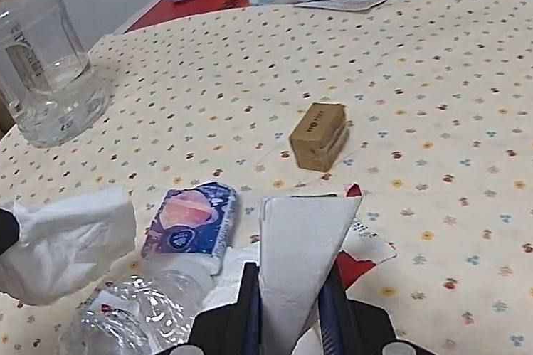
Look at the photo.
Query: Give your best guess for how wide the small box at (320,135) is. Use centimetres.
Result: 4.0 cm
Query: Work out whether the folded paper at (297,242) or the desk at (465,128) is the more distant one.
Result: the desk
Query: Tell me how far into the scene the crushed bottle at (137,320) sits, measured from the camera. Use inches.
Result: 8.5 in
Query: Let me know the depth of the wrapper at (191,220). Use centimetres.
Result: 29.2 cm
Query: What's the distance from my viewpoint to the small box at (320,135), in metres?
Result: 0.316 m
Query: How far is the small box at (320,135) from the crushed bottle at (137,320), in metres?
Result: 0.179 m
